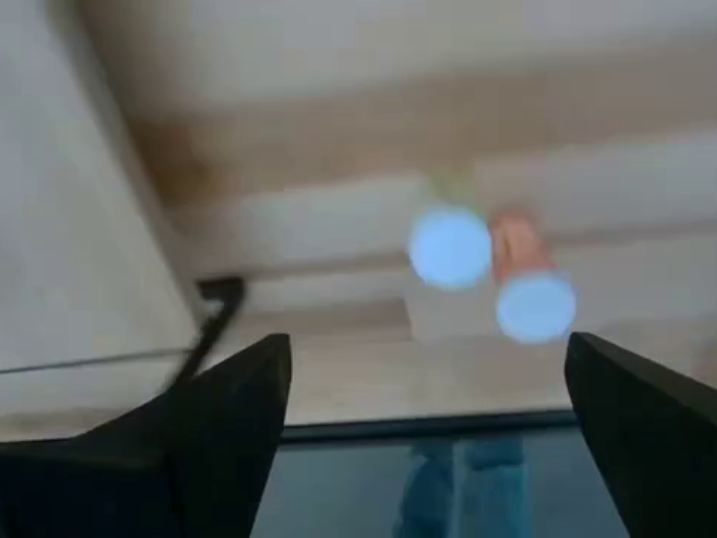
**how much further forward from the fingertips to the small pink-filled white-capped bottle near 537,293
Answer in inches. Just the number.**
2.0

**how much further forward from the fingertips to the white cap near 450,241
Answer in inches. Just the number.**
2.1

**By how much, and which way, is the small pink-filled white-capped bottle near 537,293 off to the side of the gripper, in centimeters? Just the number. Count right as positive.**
4.0

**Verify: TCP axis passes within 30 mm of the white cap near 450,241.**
yes

